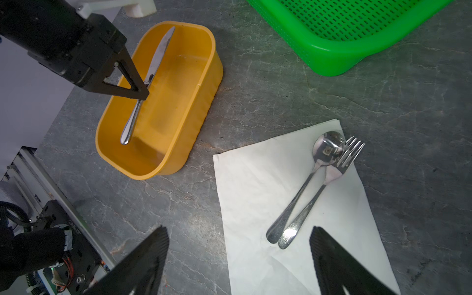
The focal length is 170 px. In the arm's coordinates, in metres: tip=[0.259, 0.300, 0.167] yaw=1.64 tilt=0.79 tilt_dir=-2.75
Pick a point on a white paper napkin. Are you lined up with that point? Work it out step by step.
White paper napkin: pixel (263, 171)
Spot straight below the gripper: (268, 209)
Gap right in the image ≈ -0.006 m
Gap up in the image ≈ 0.050 m
Image right, in the arm's axes = (cos(yaw), sin(yaw)) = (cos(1.64), sin(1.64)) = (-0.069, 0.998)
Image up, in the arm's axes = (-sin(yaw), cos(yaw)) = (-0.998, -0.069)
Move = gap right × image right + gap up × image up = -0.006 × (-0.069, 0.998) + 0.050 × (-0.998, -0.069) = (-0.049, -0.009) m
Target = tip + move = (0.259, 0.300) + (-0.049, -0.009) = (0.210, 0.291) m
Length of the move = √((-0.049)² + (-0.009)²) = 0.050 m
Lined up (within 0.02 m)? 0.050 ≥ 0.02, so no
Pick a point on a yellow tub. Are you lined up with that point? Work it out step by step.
Yellow tub: pixel (189, 75)
Spot straight below the gripper: (268, 209)
Gap right in the image ≈ -0.145 m
Gap up in the image ≈ 0.233 m
Image right, in the arm's axes = (cos(yaw), sin(yaw)) = (cos(1.64), sin(1.64)) = (-0.069, 0.998)
Image up, in the arm's axes = (-sin(yaw), cos(yaw)) = (-0.998, -0.069)
Move = gap right × image right + gap up × image up = -0.145 × (-0.069, 0.998) + 0.233 × (-0.998, -0.069) = (-0.223, -0.161) m
Target = tip + move = (0.259, 0.300) + (-0.223, -0.161) = (0.036, 0.139) m
Length of the move = √((-0.223)² + (-0.161)²) = 0.275 m
Lined up (within 0.02 m)? 0.275 ≥ 0.02, so no
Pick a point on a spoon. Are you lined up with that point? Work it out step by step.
Spoon: pixel (328, 148)
Spot straight below the gripper: (268, 209)
Gap right in the image ≈ 0.084 m
Gap up in the image ≈ 0.075 m
Image right, in the arm's axes = (cos(yaw), sin(yaw)) = (cos(1.64), sin(1.64)) = (-0.069, 0.998)
Image up, in the arm's axes = (-sin(yaw), cos(yaw)) = (-0.998, -0.069)
Move = gap right × image right + gap up × image up = 0.084 × (-0.069, 0.998) + 0.075 × (-0.998, -0.069) = (-0.081, 0.079) m
Target = tip + move = (0.259, 0.300) + (-0.081, 0.079) = (0.178, 0.379) m
Length of the move = √((-0.081)² + 0.079²) = 0.113 m
Lined up (within 0.02 m)? 0.113 ≥ 0.02, so no
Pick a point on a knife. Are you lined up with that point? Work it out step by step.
Knife: pixel (163, 45)
Spot straight below the gripper: (268, 209)
Gap right in the image ≈ -0.156 m
Gap up in the image ≈ 0.243 m
Image right, in the arm's axes = (cos(yaw), sin(yaw)) = (cos(1.64), sin(1.64)) = (-0.069, 0.998)
Image up, in the arm's axes = (-sin(yaw), cos(yaw)) = (-0.998, -0.069)
Move = gap right × image right + gap up × image up = -0.156 × (-0.069, 0.998) + 0.243 × (-0.998, -0.069) = (-0.232, -0.172) m
Target = tip + move = (0.259, 0.300) + (-0.232, -0.172) = (0.027, 0.128) m
Length of the move = √((-0.232)² + (-0.172)²) = 0.289 m
Lined up (within 0.02 m)? 0.289 ≥ 0.02, so no
